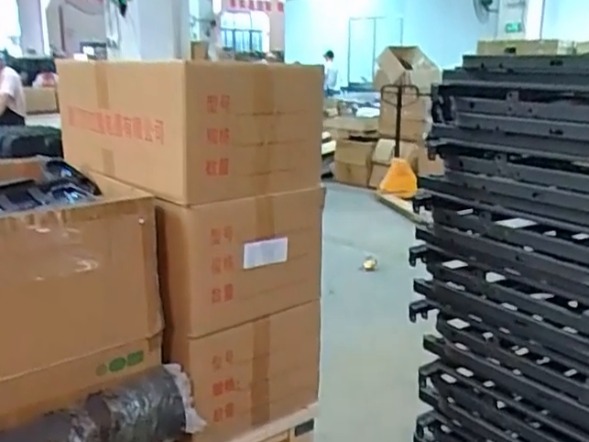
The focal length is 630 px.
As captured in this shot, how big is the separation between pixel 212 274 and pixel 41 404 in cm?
37.0

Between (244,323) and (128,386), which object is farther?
(244,323)

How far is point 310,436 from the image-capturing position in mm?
1406

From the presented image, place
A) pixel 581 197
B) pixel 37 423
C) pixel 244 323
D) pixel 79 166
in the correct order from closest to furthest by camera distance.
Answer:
pixel 37 423 → pixel 581 197 → pixel 244 323 → pixel 79 166

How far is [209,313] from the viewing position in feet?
3.995

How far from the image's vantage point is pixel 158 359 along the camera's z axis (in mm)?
1192

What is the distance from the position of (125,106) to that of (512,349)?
3.078ft

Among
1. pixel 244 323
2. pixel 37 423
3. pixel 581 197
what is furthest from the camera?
pixel 244 323

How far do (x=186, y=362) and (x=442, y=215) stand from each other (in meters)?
0.646

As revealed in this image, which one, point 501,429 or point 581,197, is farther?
point 501,429

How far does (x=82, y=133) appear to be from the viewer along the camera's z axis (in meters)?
1.467

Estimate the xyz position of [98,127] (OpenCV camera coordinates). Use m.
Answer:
(-0.430, -0.206, 1.379)

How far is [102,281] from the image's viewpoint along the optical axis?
3.624 ft

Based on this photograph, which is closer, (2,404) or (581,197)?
(2,404)

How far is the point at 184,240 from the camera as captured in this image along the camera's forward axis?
3.886 ft

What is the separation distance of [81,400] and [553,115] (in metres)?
0.987

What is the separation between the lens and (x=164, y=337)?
121.6 cm

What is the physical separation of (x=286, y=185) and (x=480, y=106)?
477mm

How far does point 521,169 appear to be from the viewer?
1.233 m

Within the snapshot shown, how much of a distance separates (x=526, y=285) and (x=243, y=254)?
579mm

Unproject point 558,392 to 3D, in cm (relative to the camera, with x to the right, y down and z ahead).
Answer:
(50.3, 32.6, 120.2)

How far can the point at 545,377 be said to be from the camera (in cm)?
124.6

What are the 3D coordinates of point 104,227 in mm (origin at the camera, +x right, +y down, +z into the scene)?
(-328, 12, 1088)
